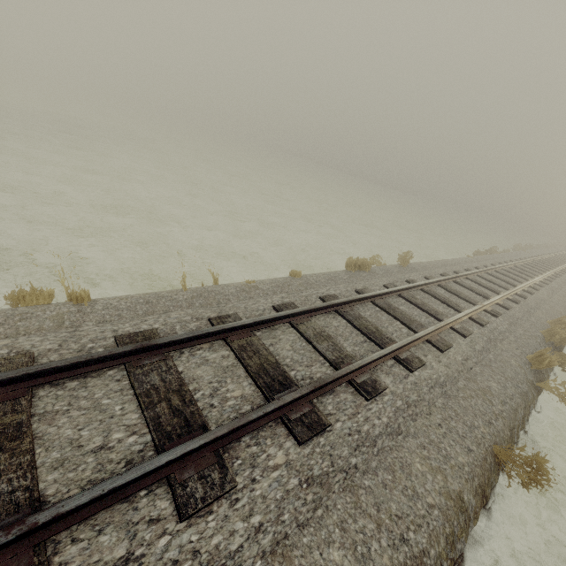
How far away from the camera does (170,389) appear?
11.3ft

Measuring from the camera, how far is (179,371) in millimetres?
3781

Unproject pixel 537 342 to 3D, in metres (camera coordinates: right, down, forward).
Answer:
(7.61, 1.79, 8.47)

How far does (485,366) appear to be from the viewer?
634 centimetres

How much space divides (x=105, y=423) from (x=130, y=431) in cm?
27

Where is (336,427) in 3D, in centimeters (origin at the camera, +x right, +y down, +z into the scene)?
(70, 189, 369)

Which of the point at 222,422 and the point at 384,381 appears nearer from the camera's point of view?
the point at 222,422

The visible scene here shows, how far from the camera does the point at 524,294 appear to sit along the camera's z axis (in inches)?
482

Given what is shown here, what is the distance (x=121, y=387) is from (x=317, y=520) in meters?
2.58

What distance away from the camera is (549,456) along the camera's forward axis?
19.8 feet

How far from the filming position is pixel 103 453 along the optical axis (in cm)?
272

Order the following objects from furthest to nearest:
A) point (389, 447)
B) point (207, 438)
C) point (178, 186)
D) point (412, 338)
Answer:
point (178, 186), point (412, 338), point (389, 447), point (207, 438)

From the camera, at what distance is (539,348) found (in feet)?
27.3

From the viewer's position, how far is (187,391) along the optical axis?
3486 millimetres

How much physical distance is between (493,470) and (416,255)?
623 inches

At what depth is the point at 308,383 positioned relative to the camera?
4223 mm

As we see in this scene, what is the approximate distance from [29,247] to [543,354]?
44.1 ft

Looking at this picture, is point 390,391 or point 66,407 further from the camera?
point 390,391

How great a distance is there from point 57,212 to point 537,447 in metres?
14.2

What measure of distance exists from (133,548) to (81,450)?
3.30 ft

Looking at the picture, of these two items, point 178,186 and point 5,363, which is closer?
point 5,363

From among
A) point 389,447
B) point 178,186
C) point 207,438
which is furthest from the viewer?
point 178,186

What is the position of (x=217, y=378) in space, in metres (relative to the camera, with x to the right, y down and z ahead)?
(-0.90, 1.29, 3.85)
